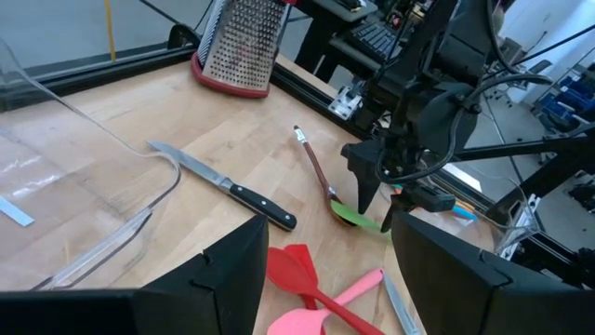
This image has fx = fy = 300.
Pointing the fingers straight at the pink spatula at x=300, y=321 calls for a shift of 0.4 inches to the left and 7.5 inches down.
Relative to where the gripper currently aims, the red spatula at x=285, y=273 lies 1.0 inches to the left and 6.1 inches down.
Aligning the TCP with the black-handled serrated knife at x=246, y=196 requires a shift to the left.
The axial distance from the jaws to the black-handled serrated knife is 10.1 inches.
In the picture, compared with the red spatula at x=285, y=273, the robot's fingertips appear higher.
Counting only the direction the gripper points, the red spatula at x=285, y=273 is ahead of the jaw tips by 6.6 inches.
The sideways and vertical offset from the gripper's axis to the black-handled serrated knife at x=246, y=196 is 3.1 inches to the left and 4.3 inches down.
